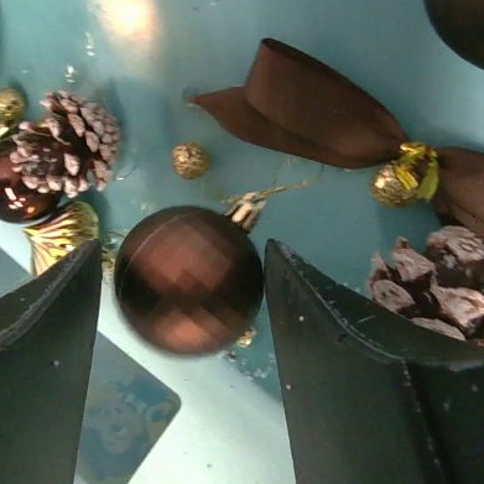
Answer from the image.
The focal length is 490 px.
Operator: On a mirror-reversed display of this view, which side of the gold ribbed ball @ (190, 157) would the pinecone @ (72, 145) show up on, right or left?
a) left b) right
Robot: b)
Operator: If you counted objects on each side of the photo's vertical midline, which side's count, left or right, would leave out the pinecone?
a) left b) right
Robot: b)
